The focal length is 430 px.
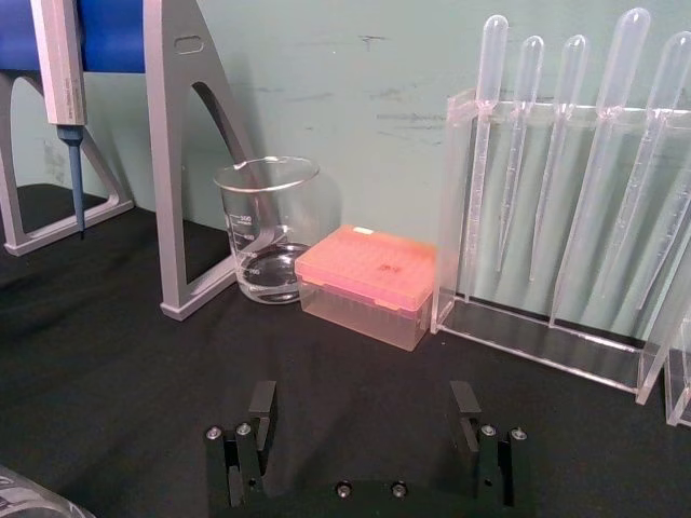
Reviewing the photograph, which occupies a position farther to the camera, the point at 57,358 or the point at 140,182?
the point at 140,182

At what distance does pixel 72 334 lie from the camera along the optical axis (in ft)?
1.23

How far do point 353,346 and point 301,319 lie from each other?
59 millimetres

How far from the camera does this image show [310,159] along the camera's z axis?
42.2cm

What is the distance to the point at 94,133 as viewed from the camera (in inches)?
23.58

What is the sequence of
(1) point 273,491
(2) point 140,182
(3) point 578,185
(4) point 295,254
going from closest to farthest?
1. (1) point 273,491
2. (3) point 578,185
3. (4) point 295,254
4. (2) point 140,182

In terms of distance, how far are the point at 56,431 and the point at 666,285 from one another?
0.44m

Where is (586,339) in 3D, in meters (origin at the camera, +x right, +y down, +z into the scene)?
(0.193, 0.064, 0.335)

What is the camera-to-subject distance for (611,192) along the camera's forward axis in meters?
0.29

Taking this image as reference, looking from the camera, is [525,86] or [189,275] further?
[189,275]

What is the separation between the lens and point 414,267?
1.142 feet

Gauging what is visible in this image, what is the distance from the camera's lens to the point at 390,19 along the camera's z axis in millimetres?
322

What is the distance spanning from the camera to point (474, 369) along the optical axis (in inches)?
12.44

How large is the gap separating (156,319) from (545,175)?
348mm

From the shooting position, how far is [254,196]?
340 mm

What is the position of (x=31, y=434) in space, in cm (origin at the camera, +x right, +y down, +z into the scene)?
(-21.0, 11.8, 28.4)

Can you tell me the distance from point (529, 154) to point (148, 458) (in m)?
0.33

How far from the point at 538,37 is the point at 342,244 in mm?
213

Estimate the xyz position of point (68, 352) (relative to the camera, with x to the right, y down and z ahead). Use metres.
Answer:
(-0.230, 0.078, 0.353)

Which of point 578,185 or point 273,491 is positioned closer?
point 273,491

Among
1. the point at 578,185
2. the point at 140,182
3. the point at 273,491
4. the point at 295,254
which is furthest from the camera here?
the point at 140,182

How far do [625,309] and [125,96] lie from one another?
0.58m

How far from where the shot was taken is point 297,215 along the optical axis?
36.0cm
